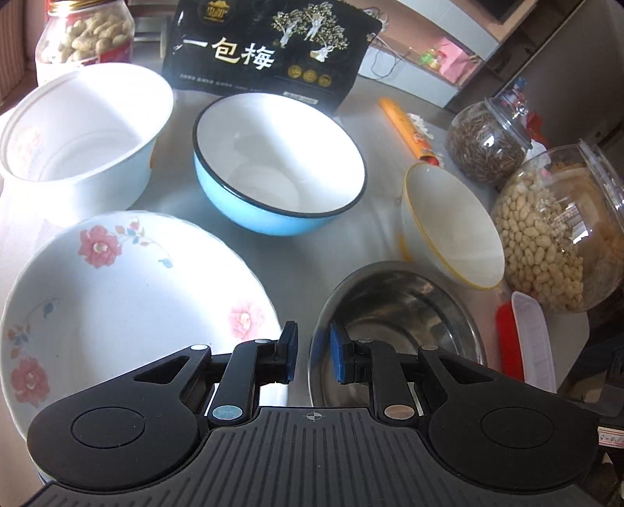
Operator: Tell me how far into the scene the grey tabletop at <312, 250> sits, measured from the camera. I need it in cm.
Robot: 26.8
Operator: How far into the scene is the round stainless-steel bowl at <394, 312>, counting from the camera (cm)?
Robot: 22.9
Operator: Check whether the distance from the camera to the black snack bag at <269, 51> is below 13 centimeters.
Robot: no
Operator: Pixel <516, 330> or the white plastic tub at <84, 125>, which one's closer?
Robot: white plastic tub at <84, 125>
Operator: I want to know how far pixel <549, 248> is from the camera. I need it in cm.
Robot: 30.6
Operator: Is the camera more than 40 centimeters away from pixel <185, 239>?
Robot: no
